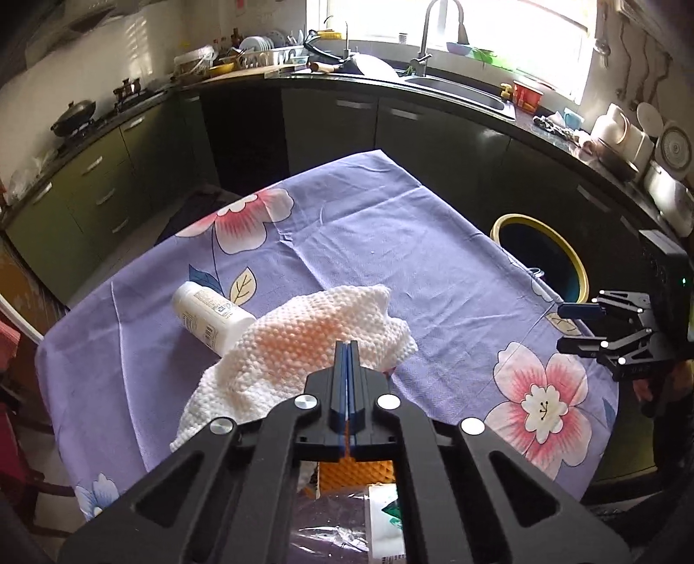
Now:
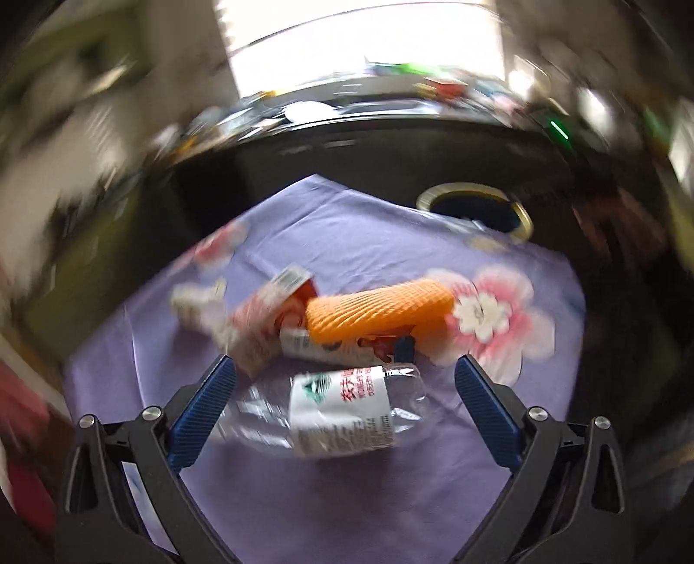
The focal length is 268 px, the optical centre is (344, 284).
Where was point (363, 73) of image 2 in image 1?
[436, 44]
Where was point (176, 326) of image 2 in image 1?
[178, 329]
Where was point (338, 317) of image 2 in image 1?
hidden
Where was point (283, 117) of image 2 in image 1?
[345, 64]
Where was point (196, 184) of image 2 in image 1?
[225, 111]
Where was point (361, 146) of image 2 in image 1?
[427, 126]
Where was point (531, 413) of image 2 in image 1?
on the gripper
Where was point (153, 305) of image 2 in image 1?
[150, 282]
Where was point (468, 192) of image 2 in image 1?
[536, 227]
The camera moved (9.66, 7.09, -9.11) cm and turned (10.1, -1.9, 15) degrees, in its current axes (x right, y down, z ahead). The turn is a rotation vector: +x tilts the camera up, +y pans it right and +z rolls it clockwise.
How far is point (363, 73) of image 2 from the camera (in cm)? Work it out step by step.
Same point in image 1: (436, 44)
Lens distortion: too large to triangulate
Estimated depth ~ 104.4 cm
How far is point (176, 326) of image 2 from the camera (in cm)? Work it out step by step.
Same point in image 1: (178, 329)
Lens distortion: too large to triangulate
Estimated depth ~ 32.1 cm
